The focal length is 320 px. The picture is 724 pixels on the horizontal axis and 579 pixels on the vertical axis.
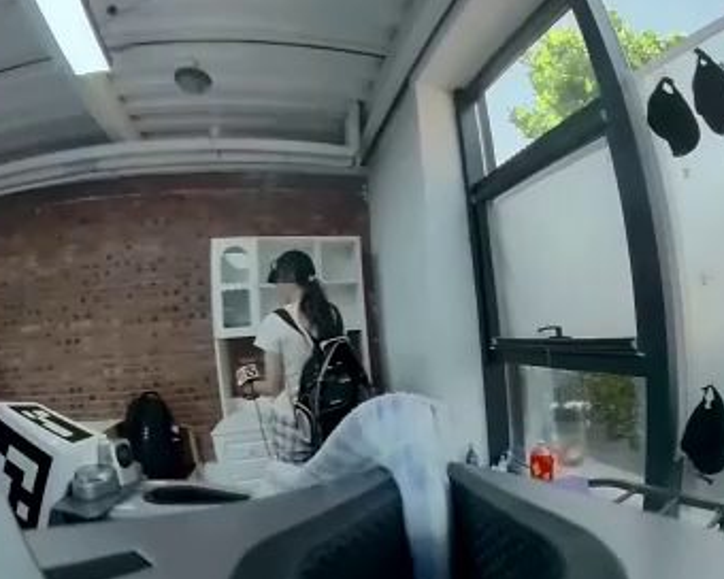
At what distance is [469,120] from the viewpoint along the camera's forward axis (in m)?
1.68

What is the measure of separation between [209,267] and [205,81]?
1265 mm

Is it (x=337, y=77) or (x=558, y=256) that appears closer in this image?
(x=558, y=256)

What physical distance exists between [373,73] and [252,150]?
964 millimetres

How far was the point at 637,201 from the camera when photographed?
71.1cm

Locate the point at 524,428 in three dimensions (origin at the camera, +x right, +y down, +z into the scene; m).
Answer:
(0.826, 0.737, 1.448)

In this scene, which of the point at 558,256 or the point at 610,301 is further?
the point at 558,256

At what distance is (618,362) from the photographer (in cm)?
80.7

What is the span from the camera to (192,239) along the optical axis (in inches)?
92.79

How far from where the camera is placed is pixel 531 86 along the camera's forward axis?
4.018 feet

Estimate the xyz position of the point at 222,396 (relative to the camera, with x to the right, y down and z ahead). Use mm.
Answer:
(-956, 702, 2113)

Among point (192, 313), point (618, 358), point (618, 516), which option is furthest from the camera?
point (192, 313)

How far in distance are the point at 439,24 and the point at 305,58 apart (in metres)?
0.87

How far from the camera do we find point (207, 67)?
5.907ft

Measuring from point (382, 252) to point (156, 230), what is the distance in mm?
1686

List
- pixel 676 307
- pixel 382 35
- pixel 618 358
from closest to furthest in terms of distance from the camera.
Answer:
pixel 676 307 < pixel 618 358 < pixel 382 35

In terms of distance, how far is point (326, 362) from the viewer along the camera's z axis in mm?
1364

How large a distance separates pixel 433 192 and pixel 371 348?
51.01 inches

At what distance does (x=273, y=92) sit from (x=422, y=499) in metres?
2.57

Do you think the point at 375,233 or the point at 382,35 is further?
the point at 375,233

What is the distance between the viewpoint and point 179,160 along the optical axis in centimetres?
222.8

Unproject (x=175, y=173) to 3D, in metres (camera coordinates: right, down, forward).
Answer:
(-1.443, -0.876, 2.362)

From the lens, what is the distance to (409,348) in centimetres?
189.2
